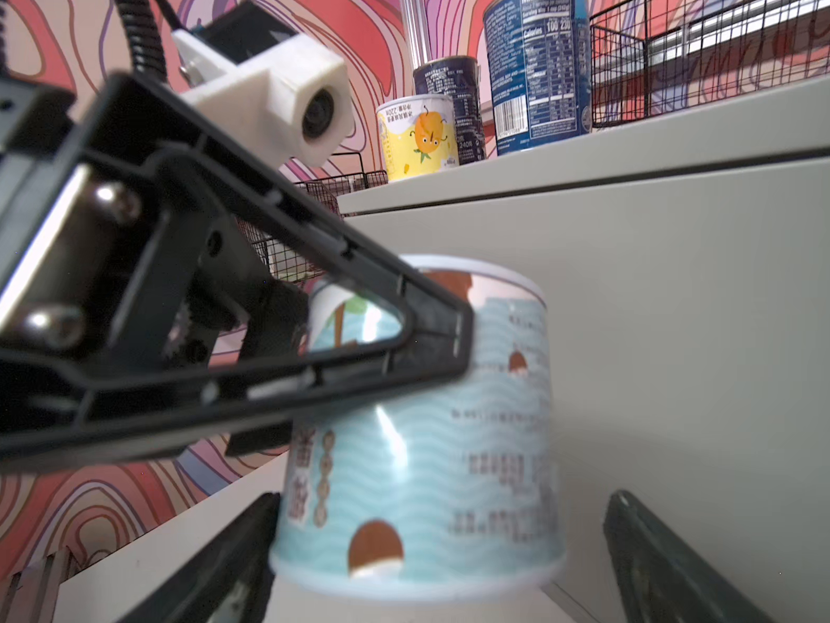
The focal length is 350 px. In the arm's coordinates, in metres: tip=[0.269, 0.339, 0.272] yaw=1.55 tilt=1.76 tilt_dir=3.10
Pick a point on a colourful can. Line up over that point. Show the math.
Colourful can: at (418, 118)
Where the gripper would land: (440, 510)
Offset right in the image ≈ 0.001 m
Offset up in the image ≈ 0.269 m
Image right, in the arm's axes = (cos(yaw), sin(yaw)) = (cos(1.55), sin(1.55)) = (0.021, 1.000)
Image up, in the arm's axes = (-sin(yaw), cos(yaw)) = (-1.000, 0.021)
Move = offset right × image right + offset up × image up = 0.001 × (0.021, 1.000) + 0.269 × (-1.000, 0.021) = (-0.269, 0.007) m
Goal = tip + move = (0.269, 0.339) + (-0.269, 0.007) = (0.000, 0.346) m
Length of the move = √((-0.269)² + 0.007²) = 0.269 m
Lined up to begin with (within 0.02 m)? 0.269 ≥ 0.02, so no
